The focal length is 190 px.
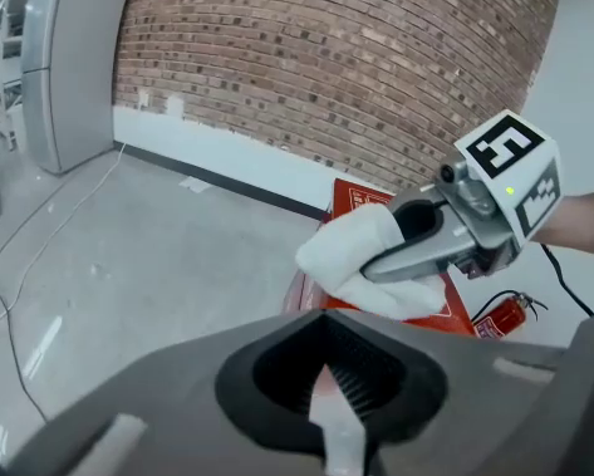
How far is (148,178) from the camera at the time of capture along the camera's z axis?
103.2cm

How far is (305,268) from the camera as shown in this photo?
14.8cm

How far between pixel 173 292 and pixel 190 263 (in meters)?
0.143

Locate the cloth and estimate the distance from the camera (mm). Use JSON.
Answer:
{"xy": [363, 258], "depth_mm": 144}

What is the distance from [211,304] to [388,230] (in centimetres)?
68.7

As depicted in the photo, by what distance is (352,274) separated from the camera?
5.99 inches

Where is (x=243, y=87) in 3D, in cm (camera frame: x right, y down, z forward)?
(-31.6, -79.8, 82.9)

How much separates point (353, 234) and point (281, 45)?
108.3 cm

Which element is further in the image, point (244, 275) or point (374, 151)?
point (374, 151)

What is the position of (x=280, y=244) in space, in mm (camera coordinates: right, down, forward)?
(-84, 33, 974)

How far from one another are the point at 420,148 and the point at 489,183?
3.428ft

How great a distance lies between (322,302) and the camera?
19.8cm

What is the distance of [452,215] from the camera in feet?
0.415

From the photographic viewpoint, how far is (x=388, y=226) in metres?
0.144

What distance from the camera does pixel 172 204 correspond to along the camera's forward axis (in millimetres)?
955

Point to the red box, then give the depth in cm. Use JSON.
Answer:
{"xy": [359, 195], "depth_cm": 37.9}

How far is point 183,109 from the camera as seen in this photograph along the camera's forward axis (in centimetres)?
94.6

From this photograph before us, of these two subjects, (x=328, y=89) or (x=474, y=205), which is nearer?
(x=474, y=205)

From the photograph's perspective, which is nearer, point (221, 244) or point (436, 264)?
point (436, 264)
